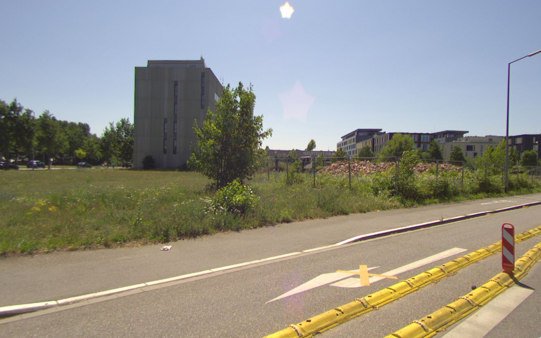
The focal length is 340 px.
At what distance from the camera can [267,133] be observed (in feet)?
54.6

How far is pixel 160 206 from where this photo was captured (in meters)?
10.3

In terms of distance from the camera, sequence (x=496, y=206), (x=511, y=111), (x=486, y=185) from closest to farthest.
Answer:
1. (x=496, y=206)
2. (x=486, y=185)
3. (x=511, y=111)

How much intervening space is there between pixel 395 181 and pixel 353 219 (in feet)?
19.5

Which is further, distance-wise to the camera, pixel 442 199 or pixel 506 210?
pixel 442 199

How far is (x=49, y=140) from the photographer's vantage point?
6003cm

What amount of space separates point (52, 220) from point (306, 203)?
7080 mm

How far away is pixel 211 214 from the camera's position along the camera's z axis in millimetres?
7947

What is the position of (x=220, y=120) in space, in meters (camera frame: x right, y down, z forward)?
(-2.52, -2.39, 17.39)

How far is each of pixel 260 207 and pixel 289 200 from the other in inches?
95.2

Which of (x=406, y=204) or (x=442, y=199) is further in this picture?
(x=442, y=199)

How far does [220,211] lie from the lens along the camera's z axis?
8393 mm

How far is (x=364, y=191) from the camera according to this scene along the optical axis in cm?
1518

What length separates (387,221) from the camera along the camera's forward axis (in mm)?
9615

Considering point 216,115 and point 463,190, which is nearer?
point 216,115

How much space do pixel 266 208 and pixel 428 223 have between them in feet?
15.1

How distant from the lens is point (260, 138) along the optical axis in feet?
56.6

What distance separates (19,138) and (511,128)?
60.6 metres

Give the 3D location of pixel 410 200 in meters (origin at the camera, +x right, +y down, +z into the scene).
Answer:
(5.71, 1.25, 14.08)

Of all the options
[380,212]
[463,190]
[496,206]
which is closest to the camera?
[380,212]

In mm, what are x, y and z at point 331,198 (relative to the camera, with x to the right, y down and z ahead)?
(2004, 940, 11283)

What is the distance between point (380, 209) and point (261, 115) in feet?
24.6

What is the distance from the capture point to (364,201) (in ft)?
41.8
